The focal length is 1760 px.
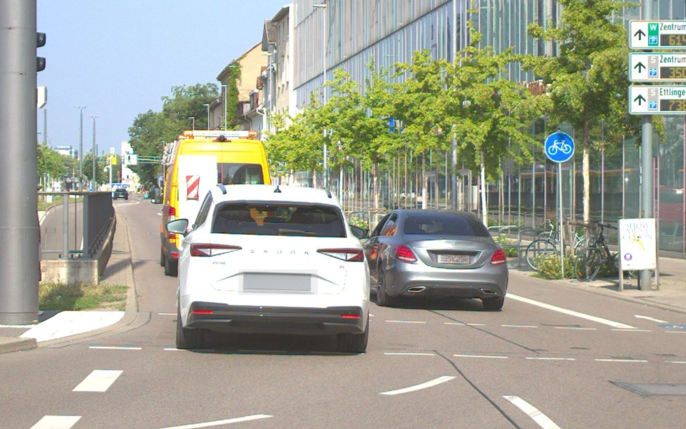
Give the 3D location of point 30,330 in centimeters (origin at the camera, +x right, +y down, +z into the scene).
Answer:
(-333, 124, 1879)

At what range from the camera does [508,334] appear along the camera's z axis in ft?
68.7

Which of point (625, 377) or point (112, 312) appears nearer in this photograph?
point (625, 377)

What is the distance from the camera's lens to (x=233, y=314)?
15.7m

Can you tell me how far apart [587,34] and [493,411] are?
2317cm

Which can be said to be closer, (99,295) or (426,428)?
(426,428)

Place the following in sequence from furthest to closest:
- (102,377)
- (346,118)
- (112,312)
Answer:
(346,118)
(112,312)
(102,377)

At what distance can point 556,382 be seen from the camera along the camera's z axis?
50.4 feet

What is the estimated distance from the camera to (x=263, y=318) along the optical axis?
1564 centimetres

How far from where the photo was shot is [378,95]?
67272mm

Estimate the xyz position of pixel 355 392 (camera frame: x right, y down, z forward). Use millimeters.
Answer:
(102, 1423, 14178)

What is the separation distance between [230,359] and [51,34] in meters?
4.70

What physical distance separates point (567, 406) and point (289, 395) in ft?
7.12

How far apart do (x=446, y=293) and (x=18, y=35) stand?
767cm

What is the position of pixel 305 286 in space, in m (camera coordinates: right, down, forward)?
(-0.34, 0.64, 15.78)

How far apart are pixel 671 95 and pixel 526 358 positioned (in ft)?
45.8

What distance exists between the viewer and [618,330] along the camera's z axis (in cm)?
2287

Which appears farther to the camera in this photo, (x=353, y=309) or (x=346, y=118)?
(x=346, y=118)

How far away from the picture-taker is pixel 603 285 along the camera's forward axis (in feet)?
111

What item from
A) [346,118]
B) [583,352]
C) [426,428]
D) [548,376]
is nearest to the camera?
[426,428]

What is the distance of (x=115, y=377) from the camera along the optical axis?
49.0ft

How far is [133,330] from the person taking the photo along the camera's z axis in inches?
760

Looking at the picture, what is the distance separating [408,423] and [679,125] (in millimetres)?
24382
